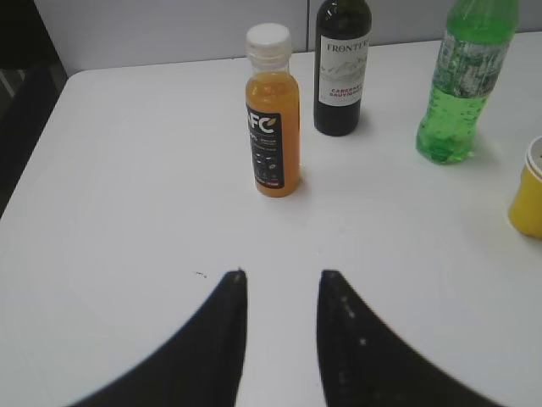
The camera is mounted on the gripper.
In the left-right direction, the bottle located at column 480, row 25 is displaced from the claw by 176 millimetres to the right.
The distance from the fingertips to the white cap located at column 268, row 40 is 272 millimetres.
To point right at the bottle located at column 480, row 25, the image-frame shift for the gripper is up.
